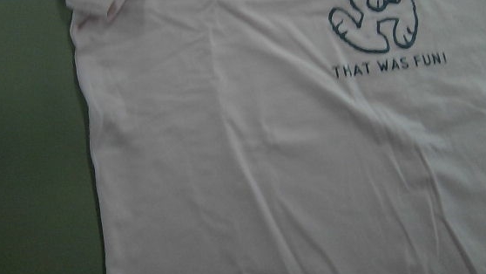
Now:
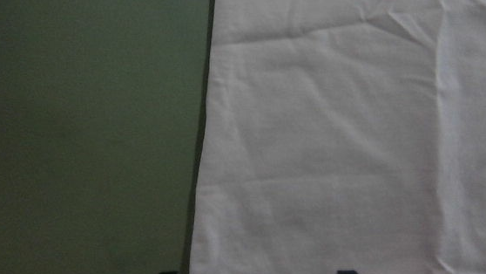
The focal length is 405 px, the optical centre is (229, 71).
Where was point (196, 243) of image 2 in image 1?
out of view
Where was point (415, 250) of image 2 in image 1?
out of view
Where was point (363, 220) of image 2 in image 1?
out of view
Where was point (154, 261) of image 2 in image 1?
out of view
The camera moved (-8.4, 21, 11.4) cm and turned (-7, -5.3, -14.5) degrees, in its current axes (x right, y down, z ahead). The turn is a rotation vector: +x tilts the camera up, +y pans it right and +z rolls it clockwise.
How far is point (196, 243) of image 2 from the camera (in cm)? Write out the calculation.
Match in image 1: out of view, so can't triangulate
Depth by eye ~ 16.3 cm
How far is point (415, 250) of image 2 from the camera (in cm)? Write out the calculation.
Match in image 1: out of view, so can't triangulate
Depth by eye ~ 17.3 cm
